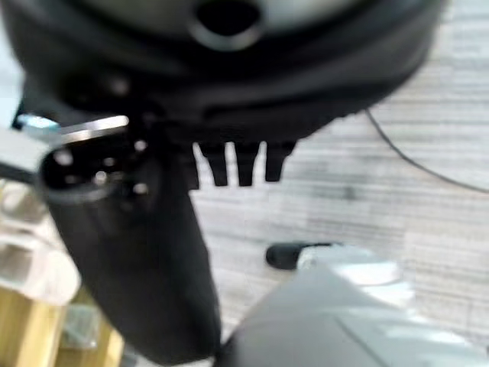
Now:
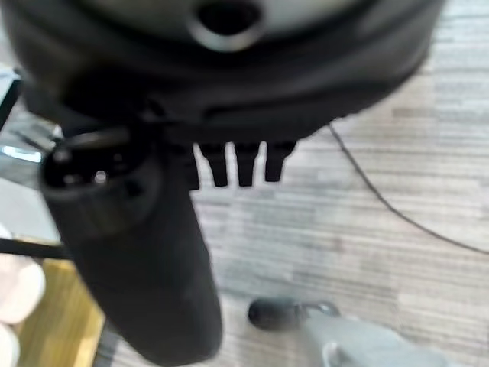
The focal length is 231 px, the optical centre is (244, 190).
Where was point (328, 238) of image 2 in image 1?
[340, 187]
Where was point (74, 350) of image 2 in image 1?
hidden
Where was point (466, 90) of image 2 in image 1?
[482, 35]
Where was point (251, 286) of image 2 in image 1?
[268, 233]
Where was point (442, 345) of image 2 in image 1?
[445, 276]
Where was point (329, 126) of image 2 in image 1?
hidden
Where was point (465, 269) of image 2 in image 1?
[471, 208]
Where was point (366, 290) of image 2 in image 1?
[374, 231]
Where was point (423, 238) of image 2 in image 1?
[432, 182]
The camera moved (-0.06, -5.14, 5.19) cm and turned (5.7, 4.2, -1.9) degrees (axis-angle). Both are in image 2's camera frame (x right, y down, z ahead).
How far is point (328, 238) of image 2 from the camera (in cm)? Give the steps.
Match in image 1: (340, 187)
Lens distortion: small
Corrected for the turn = (340, 187) rotated by (-5.7, -4.2, 1.9) degrees = (321, 213)
Disparity in y = 213 - 238 = -25 px
Pixels from centre = 213 - 190 = 23 px
Depth = (focal length × move down - pixels from centre × move ahead) / disparity = (231 × (-5.14) - 23 × 5.19) / (-25) = (-1187.34 - 119.37) / (-25) = -1306.71 / (-25) = 52.3 cm
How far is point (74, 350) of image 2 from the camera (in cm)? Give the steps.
Match in image 1: hidden, so can't triangulate
Estimated depth ≈ 47.6 cm
